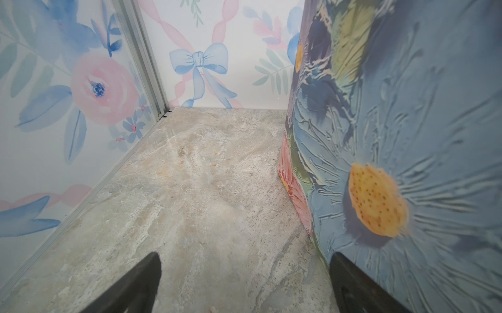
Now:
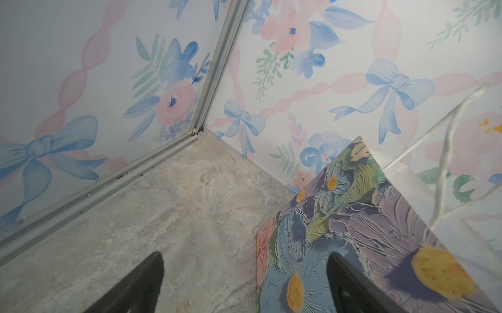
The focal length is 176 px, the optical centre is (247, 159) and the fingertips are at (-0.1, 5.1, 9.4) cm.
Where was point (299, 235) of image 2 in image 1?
[326, 100]
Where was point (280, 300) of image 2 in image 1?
[351, 232]
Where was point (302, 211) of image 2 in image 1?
[306, 71]
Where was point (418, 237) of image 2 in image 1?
out of view
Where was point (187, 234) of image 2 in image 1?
[180, 223]
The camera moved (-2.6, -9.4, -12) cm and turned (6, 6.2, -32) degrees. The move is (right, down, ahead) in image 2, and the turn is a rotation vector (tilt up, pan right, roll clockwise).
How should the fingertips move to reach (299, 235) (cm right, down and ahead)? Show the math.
Match in image 1: (326, 100)
Lens distortion: small, but non-square pixels can throw off triangulation
Depth by eye ~ 24.5 cm
Right of the camera ~ 7.3 cm
Down from the camera ~ 10.0 cm
Offset = (right, down, depth) - fingertips = (7.3, 10.0, 24.5) - (-0.1, 5.1, 9.4) = (7.4, 4.9, 15.1) cm
Would closing now pinch that exact spot? no
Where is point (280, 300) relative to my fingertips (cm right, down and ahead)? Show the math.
Match in image 1: (351, 232)
Lens distortion: small
Without the rotation = (351, 232) rotated by (-6, -6.2, 32) degrees = (274, 291)
Disparity in y = 291 - 300 = -9 px, too small to triangulate
Depth by eye ~ 23.2 cm
Right of the camera ~ 4.4 cm
Down from the camera ~ 17.6 cm
Offset = (right, down, depth) - fingertips = (4.4, 17.6, 23.2) - (-0.1, 5.1, 9.4) = (4.5, 12.5, 13.8) cm
Would closing now pinch that exact spot? no
